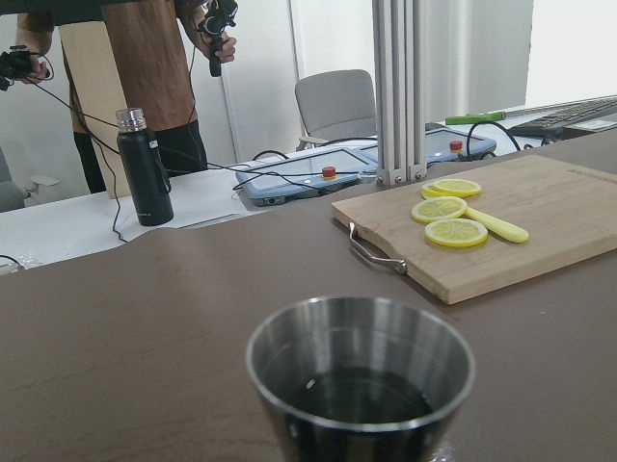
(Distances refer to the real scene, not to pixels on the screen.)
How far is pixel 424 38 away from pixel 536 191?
0.235 meters

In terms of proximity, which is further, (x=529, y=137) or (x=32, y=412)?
(x=529, y=137)

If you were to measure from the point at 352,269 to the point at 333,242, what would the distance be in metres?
0.069

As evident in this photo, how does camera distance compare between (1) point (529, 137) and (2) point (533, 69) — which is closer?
(1) point (529, 137)

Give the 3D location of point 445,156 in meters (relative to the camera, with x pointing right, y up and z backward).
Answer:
(0.305, 0.172, -0.999)

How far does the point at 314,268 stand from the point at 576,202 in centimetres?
29.6

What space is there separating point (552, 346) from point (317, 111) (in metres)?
1.988

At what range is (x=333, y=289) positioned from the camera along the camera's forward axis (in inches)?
16.26

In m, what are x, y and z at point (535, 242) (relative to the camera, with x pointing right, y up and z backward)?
(0.211, -0.008, -0.417)

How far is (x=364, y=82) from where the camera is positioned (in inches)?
88.06

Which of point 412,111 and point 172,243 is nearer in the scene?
point 172,243

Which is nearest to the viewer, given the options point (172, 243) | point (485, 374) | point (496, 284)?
point (485, 374)

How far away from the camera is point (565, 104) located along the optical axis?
57.26 inches

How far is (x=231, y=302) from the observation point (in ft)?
1.350

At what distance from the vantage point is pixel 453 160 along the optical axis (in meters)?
1.006

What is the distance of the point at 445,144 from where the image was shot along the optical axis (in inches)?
42.97

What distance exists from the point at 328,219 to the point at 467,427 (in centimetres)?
33.8

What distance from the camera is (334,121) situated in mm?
2235

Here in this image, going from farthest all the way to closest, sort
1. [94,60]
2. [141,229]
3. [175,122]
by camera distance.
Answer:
1. [175,122]
2. [94,60]
3. [141,229]

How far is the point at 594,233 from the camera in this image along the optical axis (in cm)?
42.1

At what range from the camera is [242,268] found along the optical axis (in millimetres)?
470

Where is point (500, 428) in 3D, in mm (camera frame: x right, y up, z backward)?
(110, -112, -256)

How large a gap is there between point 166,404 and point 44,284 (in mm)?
272
